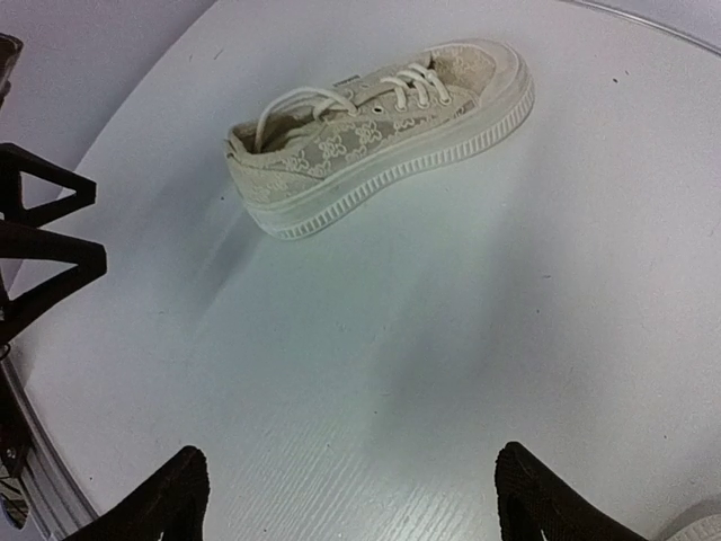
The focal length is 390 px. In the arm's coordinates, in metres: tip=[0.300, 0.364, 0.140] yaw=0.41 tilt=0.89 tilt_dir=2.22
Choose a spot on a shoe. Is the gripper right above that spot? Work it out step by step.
Shoe: at (321, 149)
Going straight down, the gripper lands at: (424, 440)
Offset right in the picture ≈ -0.044 m
Offset up in the picture ≈ 0.177 m
Picture right, in the arm's axes = (cos(yaw), sin(yaw)) = (cos(0.41), sin(0.41)) = (0.917, 0.399)
Picture up, in the arm's axes = (-sin(yaw), cos(yaw)) = (-0.399, 0.917)
Move = offset right × picture right + offset up × picture up = -0.044 × (0.917, 0.399) + 0.177 × (-0.399, 0.917) = (-0.111, 0.145) m
Goal = tip + move = (0.300, 0.364) + (-0.111, 0.145) = (0.189, 0.509) m
Distance to move = √((-0.111)² + 0.145²) = 0.183 m
Lined up (within 0.02 m)? 0.183 ≥ 0.02, so no
